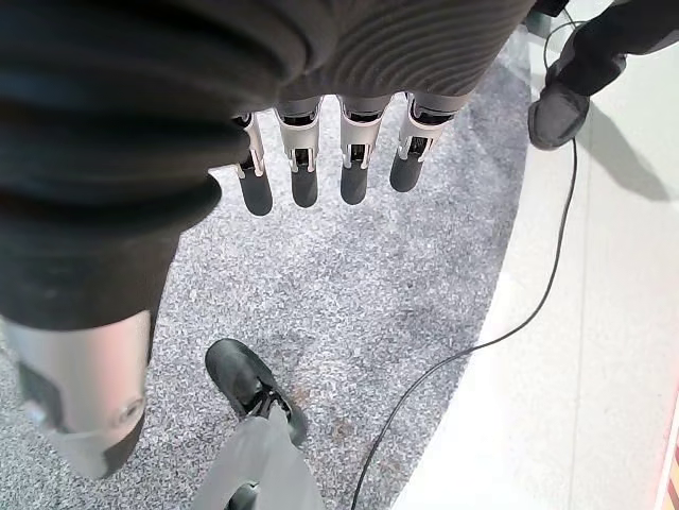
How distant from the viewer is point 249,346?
54.3 centimetres

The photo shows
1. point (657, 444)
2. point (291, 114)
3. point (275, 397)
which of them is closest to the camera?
point (291, 114)

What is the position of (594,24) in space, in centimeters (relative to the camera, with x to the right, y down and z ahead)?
(52.2, -48.4, 63.9)

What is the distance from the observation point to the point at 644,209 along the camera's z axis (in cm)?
76.8

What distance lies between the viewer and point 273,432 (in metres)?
0.30

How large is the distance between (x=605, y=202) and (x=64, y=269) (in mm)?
984

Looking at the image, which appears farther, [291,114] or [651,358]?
[651,358]

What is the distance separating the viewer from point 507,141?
0.76 meters

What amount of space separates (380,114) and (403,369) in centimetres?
50.9

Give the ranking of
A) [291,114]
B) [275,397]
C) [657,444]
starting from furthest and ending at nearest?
[657,444], [275,397], [291,114]

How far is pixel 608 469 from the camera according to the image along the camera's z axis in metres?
0.59

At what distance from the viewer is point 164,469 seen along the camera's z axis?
0.49 m

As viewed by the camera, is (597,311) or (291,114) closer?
(291,114)

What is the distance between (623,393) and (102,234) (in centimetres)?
86.1

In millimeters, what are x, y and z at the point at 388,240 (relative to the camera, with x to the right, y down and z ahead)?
(122, -65, 636)

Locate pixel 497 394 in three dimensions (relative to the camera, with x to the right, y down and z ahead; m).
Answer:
(0.301, 0.209, 0.591)

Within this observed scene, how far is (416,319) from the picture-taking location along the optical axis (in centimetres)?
60.4

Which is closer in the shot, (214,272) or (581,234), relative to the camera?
(214,272)

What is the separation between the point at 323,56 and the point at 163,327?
0.54 meters

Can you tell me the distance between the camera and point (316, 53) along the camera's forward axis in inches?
2.70

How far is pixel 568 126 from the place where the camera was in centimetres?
75.5

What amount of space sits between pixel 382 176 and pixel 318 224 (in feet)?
0.56

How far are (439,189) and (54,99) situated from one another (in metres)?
0.72
